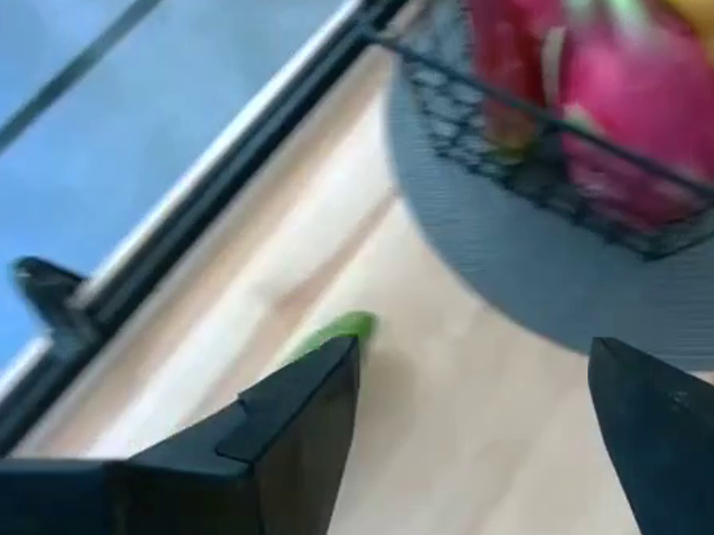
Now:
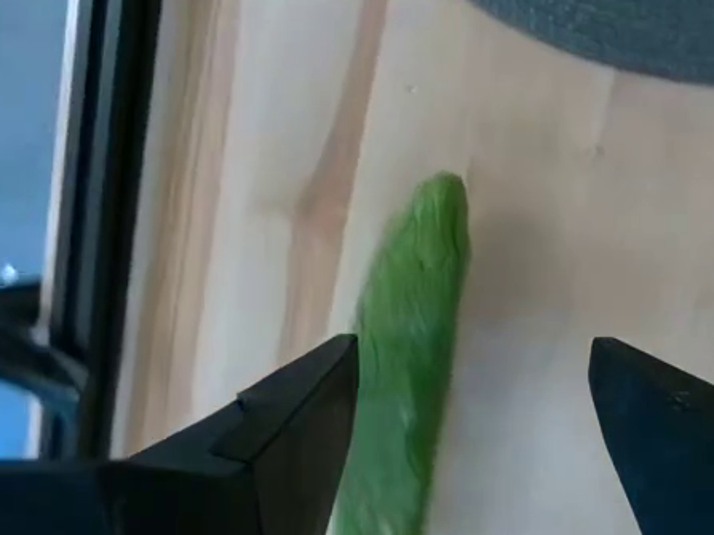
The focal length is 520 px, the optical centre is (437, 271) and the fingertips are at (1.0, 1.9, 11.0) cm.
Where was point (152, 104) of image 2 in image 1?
[228, 213]
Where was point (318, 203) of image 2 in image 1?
[291, 305]
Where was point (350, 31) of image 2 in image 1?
[356, 224]
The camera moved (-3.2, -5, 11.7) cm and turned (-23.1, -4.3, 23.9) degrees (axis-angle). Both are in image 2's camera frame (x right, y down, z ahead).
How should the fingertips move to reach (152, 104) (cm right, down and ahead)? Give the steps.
Match in image 1: (228, 213)
Lens distortion: small
With the camera's turn undone = (228, 213) rotated by (23.1, 4.3, -23.9) degrees = (203, 84)
Parallax in x = 203 - 152 = 51 px
Pixels from centre = 203 - 437 = -234 px
Depth = (focal length · move right - pixels from centre · move ahead) / parallax = (520 · (-3.2) - (-234) · 11.7) / 51 = (-1664 - (-2737.8)) / 51 = 1073.8 / 51 = 21.1 cm
Right of the camera ≈ -11.7 cm
Down from the camera ≈ -6.9 cm
Offset = (right, down, depth) - fingertips = (-11.7, -6.9, 21.1) - (1.0, 1.9, 11.0) = (-12.7, -8.8, 10.1) cm
Between the fingers? no
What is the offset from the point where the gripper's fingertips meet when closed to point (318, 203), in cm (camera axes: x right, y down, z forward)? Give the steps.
Match in image 1: (291, 305)
Lens distortion: small
With the camera's turn undone = (291, 305) rotated by (23.1, 4.3, -23.9) degrees = (310, 147)
Parallax in y = 147 - 203 = -56 px
Pixels from centre = 147 - 271 = -124 px
Depth = (focal length · move down - pixels from centre · move ahead) / parallax = (520 · (-5) - (-124) · 11.7) / (-56) = (-2600 - (-1450.8)) / (-56) = -1149.2 / (-56) = 20.5 cm
Right of the camera = (x - centre x) · depth / focal length = (318 - 437) · 20.5 / 520 = -4.7 cm
Down from the camera = (y - centre y) · depth / focal length = (203 - 271) · 20.5 / 520 = -2.7 cm
Offset = (right, down, depth) - fingertips = (-4.7, -2.7, 20.5) - (1.0, 1.9, 11.0) = (-5.7, -4.6, 9.5) cm
Between the fingers? no
